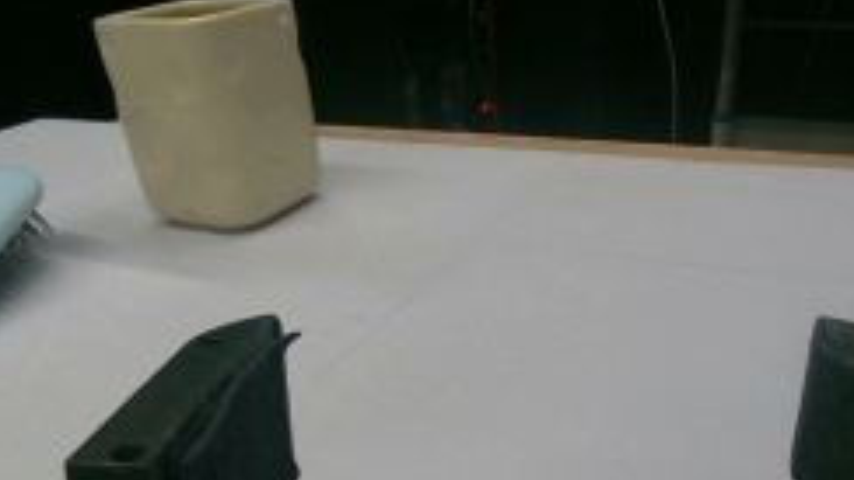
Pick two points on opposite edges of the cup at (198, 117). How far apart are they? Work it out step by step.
Physical span ≈ 9.7 cm
Opposite edges: (124, 131), (310, 96)
Span in the image = √((310 − 124)² + (131 − 96)²) = 189 px
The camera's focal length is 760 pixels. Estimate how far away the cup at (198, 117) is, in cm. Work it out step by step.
Distance from the camera = focal length × physical span ÷ span in the image = 760 × 9.7 ÷ 189 = 39.0 cm
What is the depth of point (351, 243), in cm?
38.3
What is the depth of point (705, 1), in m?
1.500
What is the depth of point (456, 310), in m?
0.313
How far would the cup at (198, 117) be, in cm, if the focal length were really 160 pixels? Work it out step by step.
Distance from the camera = focal length × physical span ÷ span in the image = 160 × 9.7 ÷ 189 = 8.2 cm
